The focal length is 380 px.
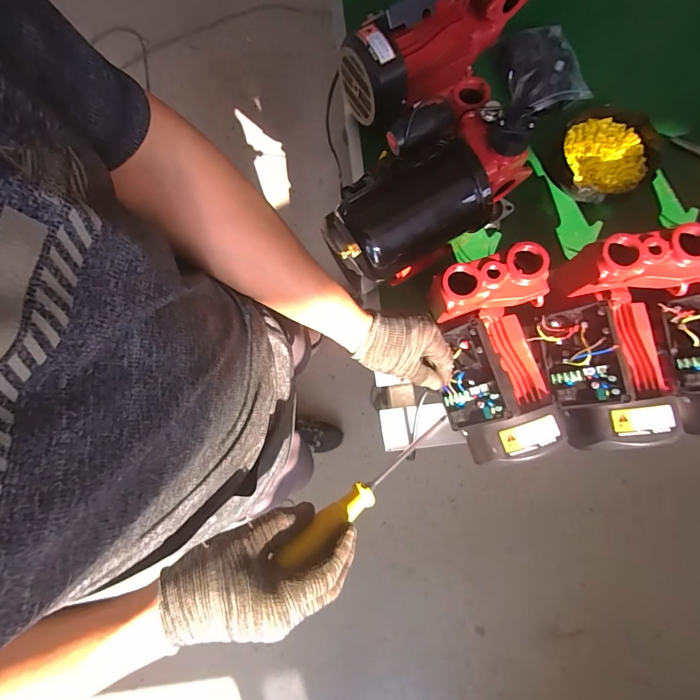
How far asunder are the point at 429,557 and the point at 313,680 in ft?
1.698

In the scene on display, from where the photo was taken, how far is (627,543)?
1140mm

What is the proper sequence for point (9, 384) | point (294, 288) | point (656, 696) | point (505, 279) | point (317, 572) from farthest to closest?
point (656, 696)
point (505, 279)
point (294, 288)
point (317, 572)
point (9, 384)

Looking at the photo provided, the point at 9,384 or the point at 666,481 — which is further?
the point at 666,481

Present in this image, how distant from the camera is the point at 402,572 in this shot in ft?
4.070

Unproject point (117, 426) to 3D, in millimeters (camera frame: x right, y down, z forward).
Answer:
(-131, 43, 216)

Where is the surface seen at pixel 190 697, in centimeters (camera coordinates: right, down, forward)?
(-49.3, 107.9, 118.9)

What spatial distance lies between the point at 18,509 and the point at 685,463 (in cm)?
155.4

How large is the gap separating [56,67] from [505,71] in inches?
26.07

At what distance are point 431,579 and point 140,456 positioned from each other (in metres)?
1.263

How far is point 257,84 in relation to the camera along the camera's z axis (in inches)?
62.10

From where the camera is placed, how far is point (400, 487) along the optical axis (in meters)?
1.284

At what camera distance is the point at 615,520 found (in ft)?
3.797

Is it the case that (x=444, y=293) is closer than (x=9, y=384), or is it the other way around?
(x=9, y=384)

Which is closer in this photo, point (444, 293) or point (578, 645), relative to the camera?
point (444, 293)

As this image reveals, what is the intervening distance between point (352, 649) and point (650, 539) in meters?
0.957

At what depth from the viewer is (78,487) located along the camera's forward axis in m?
0.192

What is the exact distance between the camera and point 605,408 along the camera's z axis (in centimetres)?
45.6

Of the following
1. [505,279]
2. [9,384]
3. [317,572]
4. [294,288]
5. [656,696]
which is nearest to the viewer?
[9,384]

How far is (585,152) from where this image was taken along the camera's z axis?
58.4 cm

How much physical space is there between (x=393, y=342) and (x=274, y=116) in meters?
1.536

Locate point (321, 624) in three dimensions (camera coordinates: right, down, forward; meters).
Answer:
(-0.092, 0.879, 1.230)

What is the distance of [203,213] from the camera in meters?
0.312
